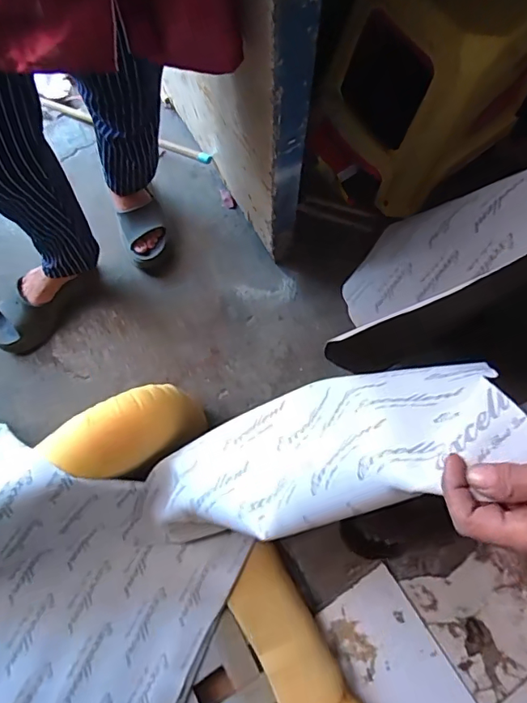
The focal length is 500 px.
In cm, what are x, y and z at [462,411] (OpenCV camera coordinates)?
(18.8, 5.1, 48.4)

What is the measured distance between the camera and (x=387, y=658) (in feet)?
3.25

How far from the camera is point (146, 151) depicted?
844mm

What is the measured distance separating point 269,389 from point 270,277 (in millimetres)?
242

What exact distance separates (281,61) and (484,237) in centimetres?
40.5

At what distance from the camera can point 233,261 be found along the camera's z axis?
3.562 ft

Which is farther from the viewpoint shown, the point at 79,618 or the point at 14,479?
the point at 79,618

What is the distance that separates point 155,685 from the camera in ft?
2.99

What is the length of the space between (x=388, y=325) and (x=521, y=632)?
2.298ft

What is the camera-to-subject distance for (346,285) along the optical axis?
1.00 metres

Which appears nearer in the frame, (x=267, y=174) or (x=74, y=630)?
(x=267, y=174)

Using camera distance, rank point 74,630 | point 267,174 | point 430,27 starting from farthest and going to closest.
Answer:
point 74,630 > point 430,27 > point 267,174

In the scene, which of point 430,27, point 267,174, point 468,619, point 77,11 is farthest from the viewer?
point 468,619

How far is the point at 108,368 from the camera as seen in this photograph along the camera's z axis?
1.05m

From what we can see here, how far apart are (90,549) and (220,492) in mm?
332

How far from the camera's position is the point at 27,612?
2.923 feet

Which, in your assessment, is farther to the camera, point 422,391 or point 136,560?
point 136,560

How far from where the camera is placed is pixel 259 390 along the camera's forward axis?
3.470 ft

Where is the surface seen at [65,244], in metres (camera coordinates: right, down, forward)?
(-0.351, -0.196, 0.857)

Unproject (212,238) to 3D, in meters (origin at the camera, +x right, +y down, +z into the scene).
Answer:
(-0.116, -0.265, 1.095)

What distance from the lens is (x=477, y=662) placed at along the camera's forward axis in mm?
1001

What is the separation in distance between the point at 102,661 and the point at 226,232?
2.679 ft

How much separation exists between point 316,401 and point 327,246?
0.48 metres
